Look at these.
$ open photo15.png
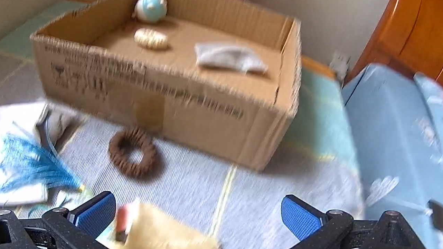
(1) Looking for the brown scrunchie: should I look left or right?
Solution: left
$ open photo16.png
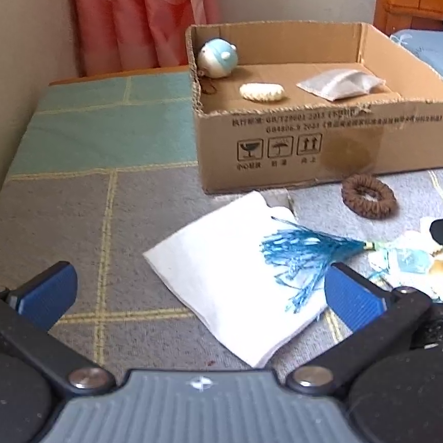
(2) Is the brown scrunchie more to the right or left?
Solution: right
